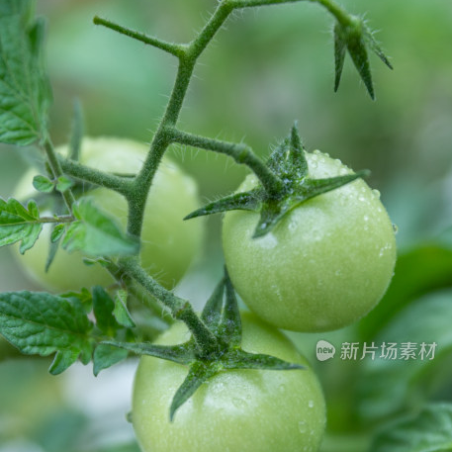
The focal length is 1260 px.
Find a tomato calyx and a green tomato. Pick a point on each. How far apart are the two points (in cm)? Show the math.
Tomato calyx: at (288, 192), depth ≈ 26.2 cm
Green tomato: at (231, 423), depth ≈ 26.4 cm
Offset across the image ≈ 5.0 cm
Depth offset = 26.4 - 26.2 = 0.2 cm
Total distance = √(offset across the image² + depth offset²) = √(5.0² + 0.2²) = 5.0 cm
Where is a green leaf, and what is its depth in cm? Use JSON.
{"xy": [39, 324], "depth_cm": 27.0}
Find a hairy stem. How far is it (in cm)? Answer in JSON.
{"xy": [235, 154], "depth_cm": 25.2}
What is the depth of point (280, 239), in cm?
26.2
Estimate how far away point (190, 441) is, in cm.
26.5
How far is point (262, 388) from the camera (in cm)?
26.7
